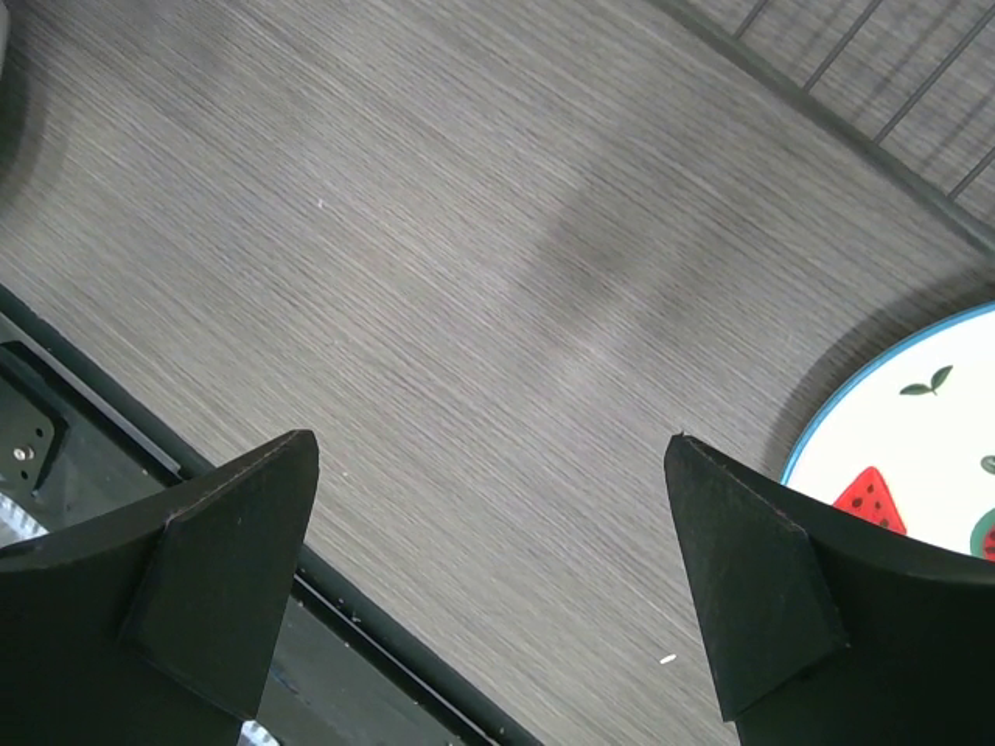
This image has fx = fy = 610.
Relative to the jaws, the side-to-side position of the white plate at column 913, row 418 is 162 mm to the right.
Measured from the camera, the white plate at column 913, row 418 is 233 mm away.
